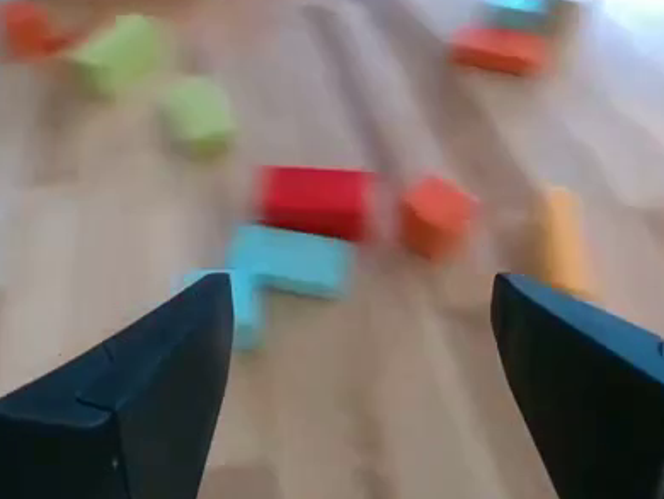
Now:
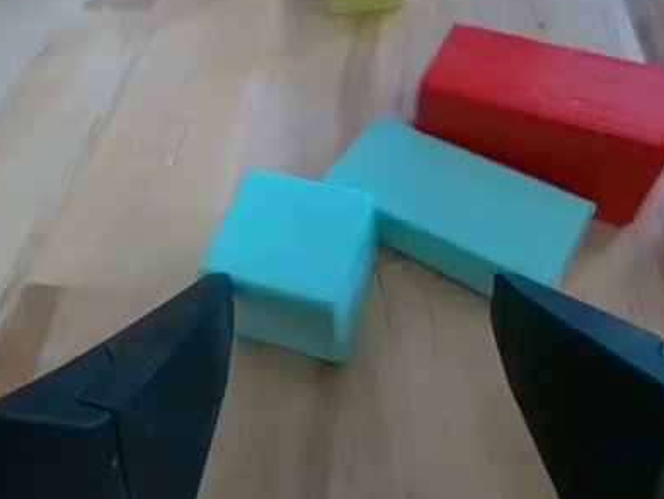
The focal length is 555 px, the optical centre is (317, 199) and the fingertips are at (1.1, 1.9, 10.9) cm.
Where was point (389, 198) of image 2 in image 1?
[262, 263]
